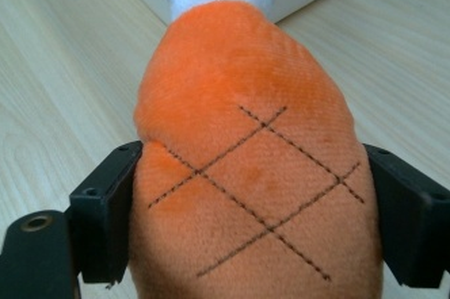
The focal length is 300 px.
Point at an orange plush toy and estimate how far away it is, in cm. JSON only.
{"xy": [254, 226], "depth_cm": 6.4}
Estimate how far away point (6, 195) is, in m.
0.18
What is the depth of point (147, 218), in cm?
7.1
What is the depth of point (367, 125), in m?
0.20
